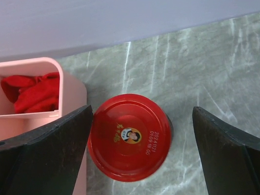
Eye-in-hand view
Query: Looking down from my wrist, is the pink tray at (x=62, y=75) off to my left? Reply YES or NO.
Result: YES
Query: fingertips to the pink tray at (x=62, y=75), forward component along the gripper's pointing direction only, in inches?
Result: Ignoring sideways offset, the pink tray at (x=62, y=75) is ahead of the fingertips along the approach axis by 2.7 in.
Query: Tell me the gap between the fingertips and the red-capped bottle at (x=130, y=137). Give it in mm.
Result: Straight-line range from the fingertips to the red-capped bottle at (x=130, y=137): 21 mm.
